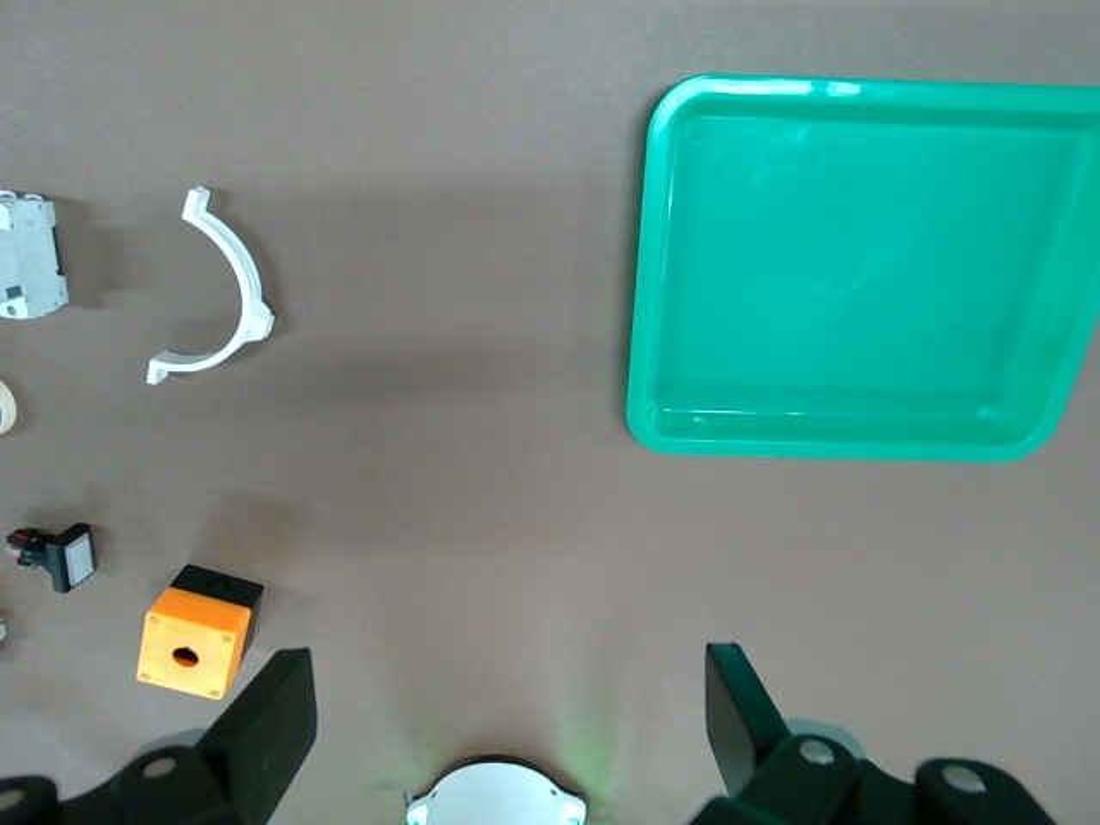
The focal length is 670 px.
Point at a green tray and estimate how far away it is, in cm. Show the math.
Pixel: (858, 258)
Edges: (859, 459), (872, 81)
Apparent span = √((872 − 859)² + (459 − 81)²) = 378 px
Real span ≈ 26.7 cm
Distance = focal length × real span ÷ apparent span = 670 × 26.7 ÷ 378 = 47.3 cm
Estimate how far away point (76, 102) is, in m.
0.438
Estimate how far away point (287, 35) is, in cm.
42.2
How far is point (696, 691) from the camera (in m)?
0.647
